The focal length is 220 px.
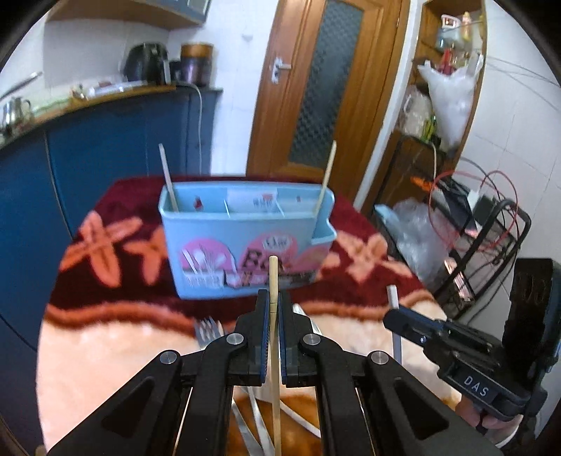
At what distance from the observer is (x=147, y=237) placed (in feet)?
0.943

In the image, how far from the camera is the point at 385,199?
2.776ft

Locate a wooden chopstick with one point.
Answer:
[274,281]

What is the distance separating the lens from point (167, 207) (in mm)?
189

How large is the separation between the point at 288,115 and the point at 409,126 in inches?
29.98

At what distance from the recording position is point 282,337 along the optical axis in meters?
0.086

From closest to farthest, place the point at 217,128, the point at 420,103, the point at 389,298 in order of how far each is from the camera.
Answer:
the point at 389,298 → the point at 420,103 → the point at 217,128

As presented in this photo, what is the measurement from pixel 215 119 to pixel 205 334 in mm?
1558

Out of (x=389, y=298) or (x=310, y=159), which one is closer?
(x=389, y=298)

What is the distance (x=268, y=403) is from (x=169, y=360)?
0.469ft

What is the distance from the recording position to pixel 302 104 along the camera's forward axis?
1.189 meters

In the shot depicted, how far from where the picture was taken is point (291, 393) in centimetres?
16.9

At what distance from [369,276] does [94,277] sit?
40.4cm

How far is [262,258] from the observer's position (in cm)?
22.1

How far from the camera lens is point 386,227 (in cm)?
57.4

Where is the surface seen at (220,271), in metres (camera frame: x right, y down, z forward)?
(-0.057, 0.033, 0.217)

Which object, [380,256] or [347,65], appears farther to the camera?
[347,65]

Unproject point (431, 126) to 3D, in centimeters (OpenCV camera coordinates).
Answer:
(80.7, -58.7, 78.7)
